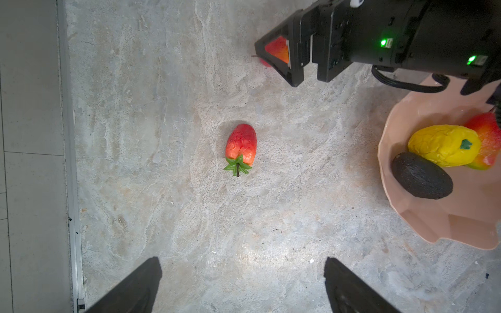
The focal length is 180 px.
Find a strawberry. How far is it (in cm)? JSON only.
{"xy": [242, 140], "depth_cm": 27.5}
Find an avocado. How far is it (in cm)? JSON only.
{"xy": [423, 178], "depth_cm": 28.1}
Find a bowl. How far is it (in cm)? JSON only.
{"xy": [428, 109], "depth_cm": 31.4}
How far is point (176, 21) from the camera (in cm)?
31.1
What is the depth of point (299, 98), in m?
0.315
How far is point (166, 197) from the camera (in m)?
0.309
